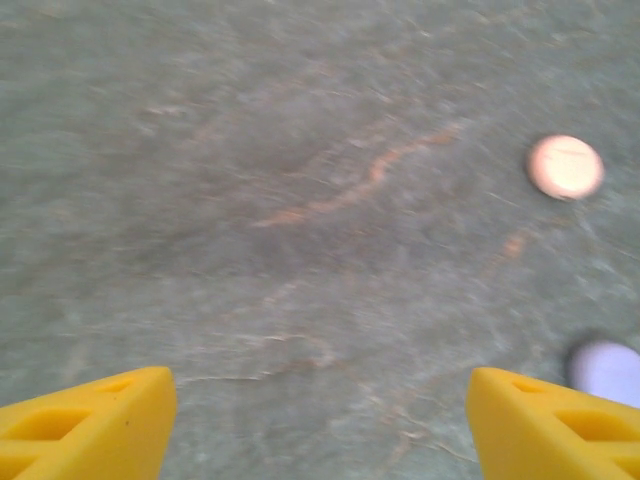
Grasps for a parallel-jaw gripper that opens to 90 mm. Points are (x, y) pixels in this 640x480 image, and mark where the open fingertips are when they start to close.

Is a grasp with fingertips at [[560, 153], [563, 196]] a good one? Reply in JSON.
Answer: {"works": false, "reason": "too_narrow"}

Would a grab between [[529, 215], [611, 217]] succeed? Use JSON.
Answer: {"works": false, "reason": "misses"}

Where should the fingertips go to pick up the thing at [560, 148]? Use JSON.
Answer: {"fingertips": [[525, 139], [591, 208]]}

